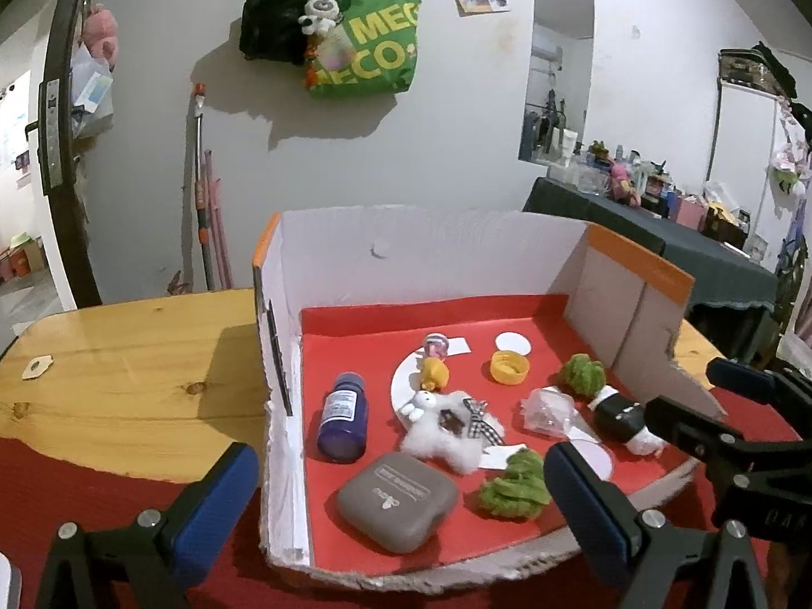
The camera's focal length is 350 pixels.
(1) The bottle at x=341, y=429 is the destination. Which way should the cardboard box at x=463, y=277 be pushed: left or right?
Solution: left
(2) Is the width of the bottle under 55 mm?
Solution: Yes
(3) In the image, to move the cardboard box at x=463, y=277 to the bottle, is the direction down or up?
Solution: down
(4) Which is it for the bottle to reach the cardboard box at x=463, y=277: farther from the camera, or closer to it?
Solution: farther
